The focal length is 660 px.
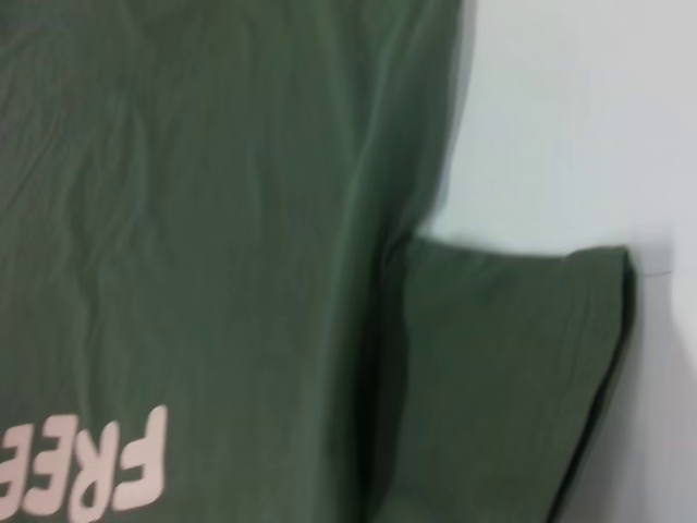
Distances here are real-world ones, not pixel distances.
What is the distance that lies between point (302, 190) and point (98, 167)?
199 millimetres

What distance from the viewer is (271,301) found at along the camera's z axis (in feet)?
1.037

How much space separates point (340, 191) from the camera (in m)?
0.315

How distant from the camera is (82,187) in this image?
46.1cm

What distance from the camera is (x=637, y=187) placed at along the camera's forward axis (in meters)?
0.232

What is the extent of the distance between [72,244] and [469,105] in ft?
0.943

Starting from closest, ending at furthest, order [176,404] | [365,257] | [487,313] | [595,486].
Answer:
[595,486] < [487,313] < [365,257] < [176,404]

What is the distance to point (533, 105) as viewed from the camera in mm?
269

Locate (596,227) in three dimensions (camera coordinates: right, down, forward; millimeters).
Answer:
(86, -13, 236)

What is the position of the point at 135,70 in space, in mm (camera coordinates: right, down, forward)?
(-157, -139, 477)

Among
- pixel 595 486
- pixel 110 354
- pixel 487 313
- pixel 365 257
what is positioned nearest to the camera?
pixel 595 486

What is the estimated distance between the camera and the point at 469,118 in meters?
0.285

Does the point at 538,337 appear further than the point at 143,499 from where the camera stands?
No

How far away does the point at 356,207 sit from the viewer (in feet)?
0.994

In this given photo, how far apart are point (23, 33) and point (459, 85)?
20.32 inches

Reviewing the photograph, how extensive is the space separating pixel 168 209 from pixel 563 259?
244mm

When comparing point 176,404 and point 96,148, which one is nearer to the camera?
point 176,404

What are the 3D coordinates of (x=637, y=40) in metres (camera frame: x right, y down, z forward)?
(0.106, -0.084, 0.251)

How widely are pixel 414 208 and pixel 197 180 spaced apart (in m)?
0.156

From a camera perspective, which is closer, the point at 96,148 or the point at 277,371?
the point at 277,371

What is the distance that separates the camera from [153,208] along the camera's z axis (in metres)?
0.402

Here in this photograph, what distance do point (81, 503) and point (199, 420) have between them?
0.090m

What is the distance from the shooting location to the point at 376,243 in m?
0.288
